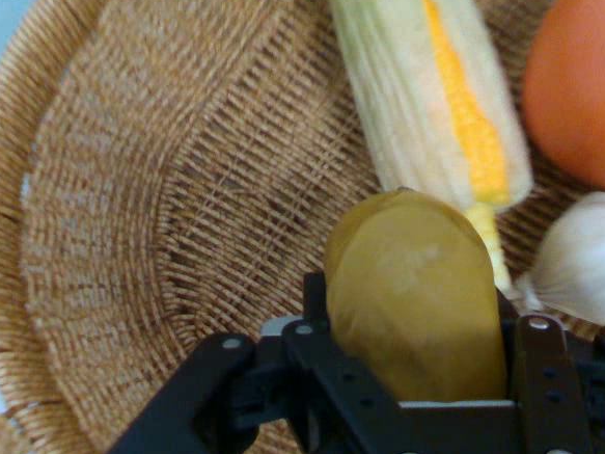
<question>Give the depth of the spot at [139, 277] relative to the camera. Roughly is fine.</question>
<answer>Roughly 11 inches.</answer>
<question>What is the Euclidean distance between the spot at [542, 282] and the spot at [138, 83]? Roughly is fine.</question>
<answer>Roughly 7 inches.</answer>
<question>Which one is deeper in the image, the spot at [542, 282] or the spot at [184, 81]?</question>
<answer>The spot at [184, 81].</answer>
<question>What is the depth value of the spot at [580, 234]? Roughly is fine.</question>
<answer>Roughly 8 inches.</answer>
